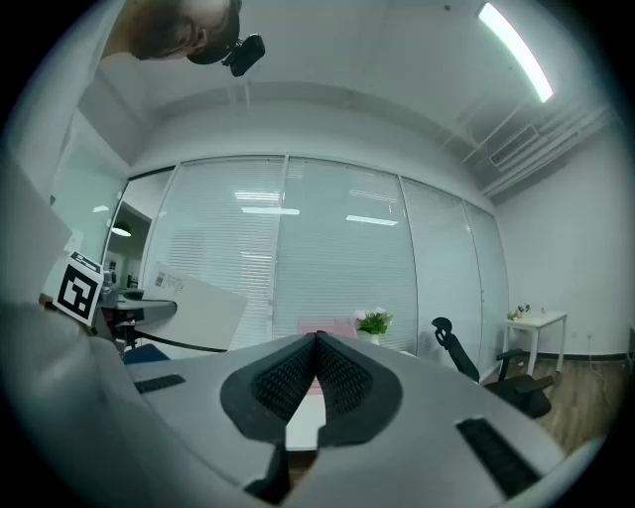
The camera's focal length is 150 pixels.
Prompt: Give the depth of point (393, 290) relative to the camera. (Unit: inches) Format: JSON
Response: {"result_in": 40.5}

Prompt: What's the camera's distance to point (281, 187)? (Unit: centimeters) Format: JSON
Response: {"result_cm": 110.7}

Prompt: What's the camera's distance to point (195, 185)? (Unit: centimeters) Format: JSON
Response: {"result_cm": 101.1}

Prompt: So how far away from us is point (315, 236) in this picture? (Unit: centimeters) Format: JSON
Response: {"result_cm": 104.0}

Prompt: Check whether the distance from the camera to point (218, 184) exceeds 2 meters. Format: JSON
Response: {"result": false}

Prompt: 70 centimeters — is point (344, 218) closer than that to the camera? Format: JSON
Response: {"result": false}

